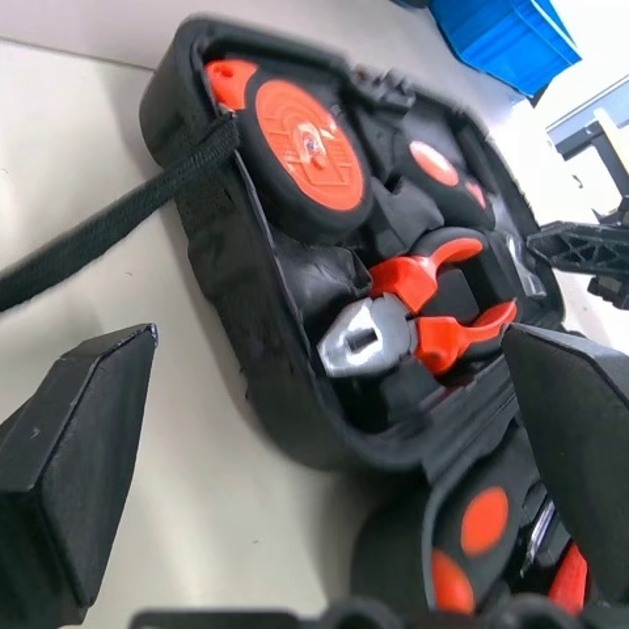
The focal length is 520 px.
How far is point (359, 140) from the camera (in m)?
0.19
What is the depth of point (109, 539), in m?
0.08
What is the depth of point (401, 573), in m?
0.13
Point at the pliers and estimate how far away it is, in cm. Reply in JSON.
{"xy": [380, 328], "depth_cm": 15.6}
